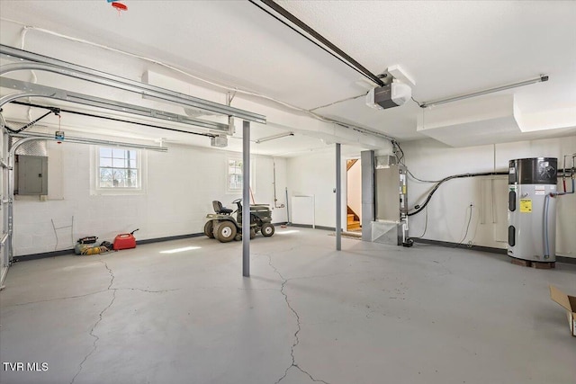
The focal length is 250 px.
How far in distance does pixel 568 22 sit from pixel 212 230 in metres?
6.71

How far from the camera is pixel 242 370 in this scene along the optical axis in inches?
68.0

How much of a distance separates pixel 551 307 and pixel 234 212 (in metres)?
6.15

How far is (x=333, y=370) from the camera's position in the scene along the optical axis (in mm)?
1723

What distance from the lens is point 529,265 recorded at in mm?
4191

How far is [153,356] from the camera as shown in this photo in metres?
1.87

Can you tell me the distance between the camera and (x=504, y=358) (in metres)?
1.84

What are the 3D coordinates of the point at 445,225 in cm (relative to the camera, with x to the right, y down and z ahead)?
(359, 76, 575)

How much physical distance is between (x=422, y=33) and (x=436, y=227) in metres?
4.95

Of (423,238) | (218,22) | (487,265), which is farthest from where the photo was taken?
(423,238)

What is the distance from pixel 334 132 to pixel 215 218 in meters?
3.56

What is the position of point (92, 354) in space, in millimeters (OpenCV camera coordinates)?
(-1468, 1221, 1885)

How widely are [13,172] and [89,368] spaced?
4565 mm

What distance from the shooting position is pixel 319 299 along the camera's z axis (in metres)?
2.84

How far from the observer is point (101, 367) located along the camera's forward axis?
5.75 ft

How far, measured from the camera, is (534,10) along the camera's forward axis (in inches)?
71.9

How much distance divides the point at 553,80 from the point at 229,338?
4486 millimetres

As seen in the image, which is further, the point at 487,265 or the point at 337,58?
the point at 487,265

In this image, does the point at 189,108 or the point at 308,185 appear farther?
the point at 308,185

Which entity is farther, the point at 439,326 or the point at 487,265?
the point at 487,265

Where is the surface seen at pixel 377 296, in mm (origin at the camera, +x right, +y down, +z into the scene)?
(1050, 1224, 2947)

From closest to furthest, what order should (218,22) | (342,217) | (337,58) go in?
(218,22) → (337,58) → (342,217)

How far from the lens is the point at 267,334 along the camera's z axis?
2145 mm
